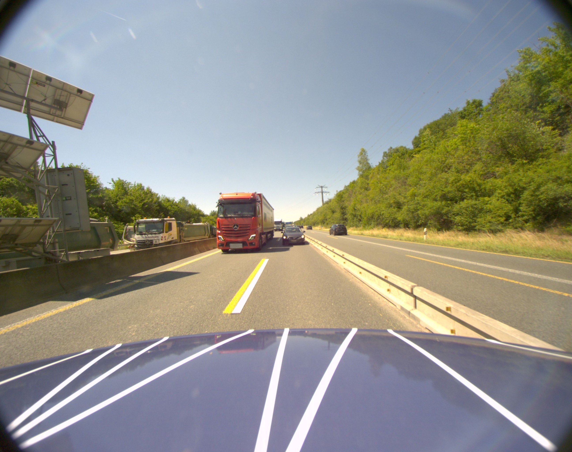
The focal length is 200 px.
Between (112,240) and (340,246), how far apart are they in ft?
45.3

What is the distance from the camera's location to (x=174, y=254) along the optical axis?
34.1 feet

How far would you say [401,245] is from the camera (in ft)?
45.7

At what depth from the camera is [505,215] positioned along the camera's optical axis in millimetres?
11987

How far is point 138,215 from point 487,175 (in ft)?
166

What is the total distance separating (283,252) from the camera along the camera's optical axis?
41.3 feet

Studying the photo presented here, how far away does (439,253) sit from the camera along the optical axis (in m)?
10.1

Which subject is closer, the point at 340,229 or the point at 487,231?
the point at 487,231

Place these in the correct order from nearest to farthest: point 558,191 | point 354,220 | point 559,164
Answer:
1. point 558,191
2. point 559,164
3. point 354,220

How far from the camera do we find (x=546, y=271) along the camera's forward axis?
6.04 metres

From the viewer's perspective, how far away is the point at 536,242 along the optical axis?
9027 mm

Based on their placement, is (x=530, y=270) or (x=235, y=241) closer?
(x=530, y=270)

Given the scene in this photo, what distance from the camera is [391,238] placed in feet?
61.5

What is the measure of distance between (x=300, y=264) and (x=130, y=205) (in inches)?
1773

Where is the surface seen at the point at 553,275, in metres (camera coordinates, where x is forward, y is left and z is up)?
(5.67, -7.53, -1.32)

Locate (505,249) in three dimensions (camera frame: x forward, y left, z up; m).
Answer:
(9.13, -9.93, -0.95)

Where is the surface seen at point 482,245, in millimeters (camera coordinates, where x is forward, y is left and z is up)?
(10481, -10186, -900)

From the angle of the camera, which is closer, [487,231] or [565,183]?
[565,183]

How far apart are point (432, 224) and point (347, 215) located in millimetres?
26769

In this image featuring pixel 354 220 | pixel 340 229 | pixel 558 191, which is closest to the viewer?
pixel 558 191

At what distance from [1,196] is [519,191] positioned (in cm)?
4831

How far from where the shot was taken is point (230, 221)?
11768 millimetres

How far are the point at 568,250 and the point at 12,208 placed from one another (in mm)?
44433
